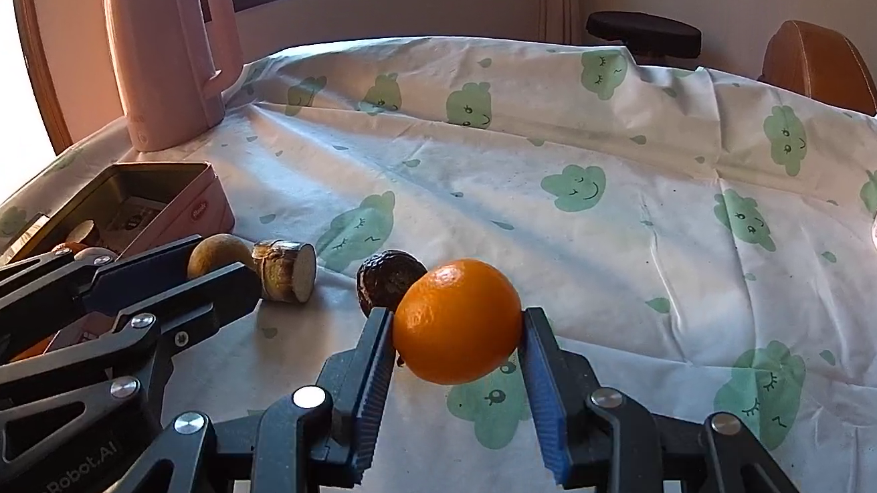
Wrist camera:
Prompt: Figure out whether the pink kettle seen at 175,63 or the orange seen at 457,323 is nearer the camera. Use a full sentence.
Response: The nearer to the camera, of the orange seen at 457,323 and the pink kettle seen at 175,63, is the orange.

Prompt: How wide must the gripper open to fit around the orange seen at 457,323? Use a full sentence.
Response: The orange seen at 457,323 is roughly 3.7 cm across.

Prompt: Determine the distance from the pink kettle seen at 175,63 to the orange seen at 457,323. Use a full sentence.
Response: The distance from the pink kettle seen at 175,63 to the orange seen at 457,323 is 45.3 cm.

